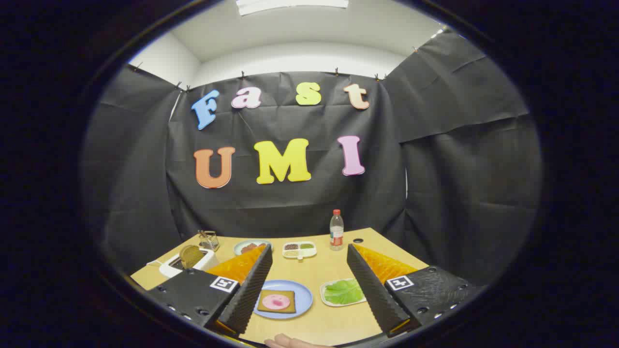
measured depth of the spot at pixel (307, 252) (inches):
24
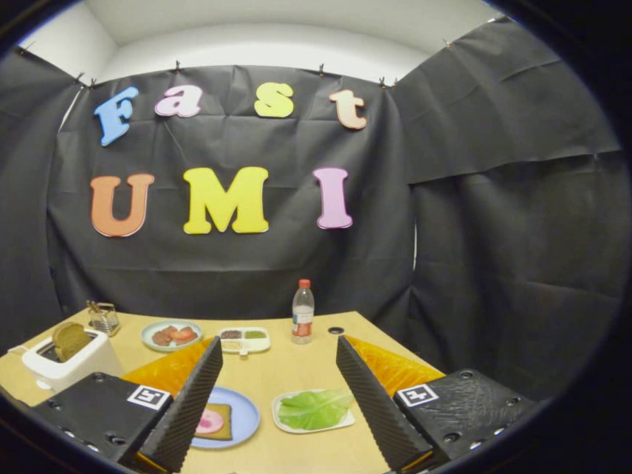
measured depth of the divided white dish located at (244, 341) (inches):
24
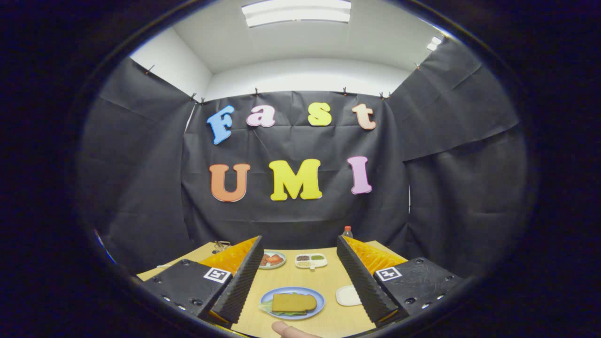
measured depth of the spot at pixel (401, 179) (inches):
40
